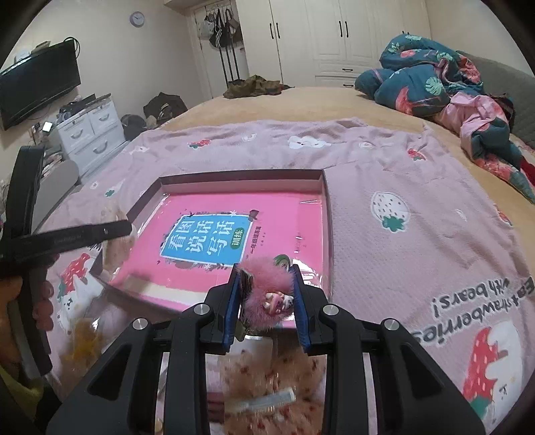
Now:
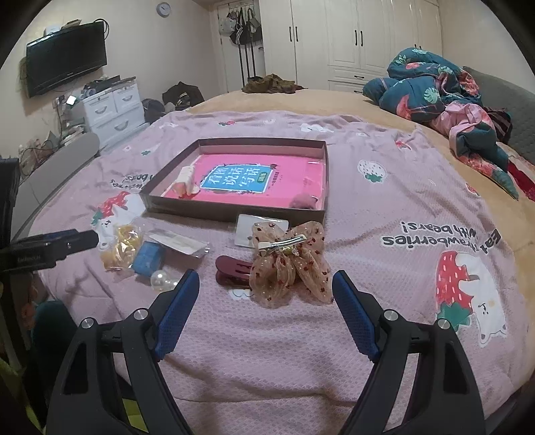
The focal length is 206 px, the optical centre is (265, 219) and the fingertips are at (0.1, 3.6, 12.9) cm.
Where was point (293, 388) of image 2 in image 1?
out of view
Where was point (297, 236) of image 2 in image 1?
[281, 390]
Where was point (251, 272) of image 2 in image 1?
[223, 425]
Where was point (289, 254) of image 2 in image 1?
[270, 415]
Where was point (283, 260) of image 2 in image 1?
[261, 424]
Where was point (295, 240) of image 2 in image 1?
[278, 398]
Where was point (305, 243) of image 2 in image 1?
[292, 403]
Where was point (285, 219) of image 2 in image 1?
[268, 336]
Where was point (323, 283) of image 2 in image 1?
out of view
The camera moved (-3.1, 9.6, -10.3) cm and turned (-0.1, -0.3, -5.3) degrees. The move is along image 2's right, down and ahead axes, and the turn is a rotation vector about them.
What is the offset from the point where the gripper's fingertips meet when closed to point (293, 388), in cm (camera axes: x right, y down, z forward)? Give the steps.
Same point in image 1: out of view, so can't triangulate
Depth ≈ 12.0 cm
Right of the camera ≈ 2.2 cm
Down from the camera ≈ 13.3 cm
Offset = (right, down, depth) − fingertips = (2.2, 13.3, 12.0) − (0.1, 3.6, 12.9) = (2.1, 9.7, -0.9) cm
Is that point where the fingertips would close? no
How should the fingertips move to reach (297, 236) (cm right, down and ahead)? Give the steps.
Same point in image 1: (281, 390)
Lens distortion: too large to triangulate
Depth ≈ 20.4 cm
Right of the camera = (x − centre x) × depth / focal length = (297 − 265) × 20.4 / 206 = 3.2 cm
Down from the camera = (y − centre y) × depth / focal length = (236 − 219) × 20.4 / 206 = 1.7 cm
Offset = (right, down, depth) − fingertips = (3.2, 1.7, 20.4) − (0.1, 3.6, 12.9) = (3.1, -1.9, 7.5) cm
Is that point where the fingertips would close? no
